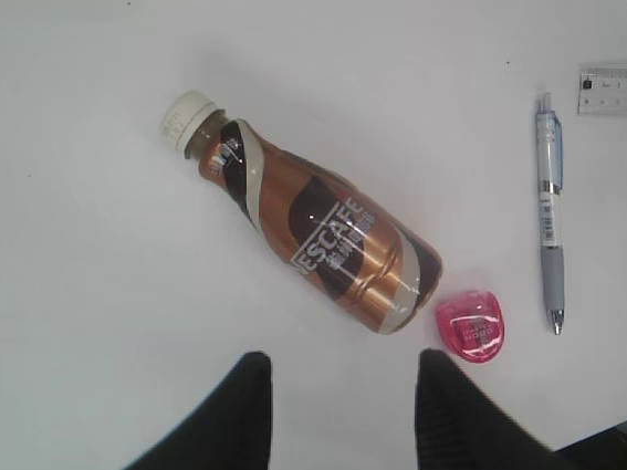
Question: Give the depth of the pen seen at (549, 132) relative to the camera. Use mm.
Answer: 335 mm.

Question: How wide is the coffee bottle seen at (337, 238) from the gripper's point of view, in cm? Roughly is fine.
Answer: About 5 cm.

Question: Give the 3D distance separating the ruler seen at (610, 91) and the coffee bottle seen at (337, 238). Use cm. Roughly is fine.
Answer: Close to 21 cm.

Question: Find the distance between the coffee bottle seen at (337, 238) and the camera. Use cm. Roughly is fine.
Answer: I'd estimate 27 cm.

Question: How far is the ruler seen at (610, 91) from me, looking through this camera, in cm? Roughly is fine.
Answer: That's 35 cm.

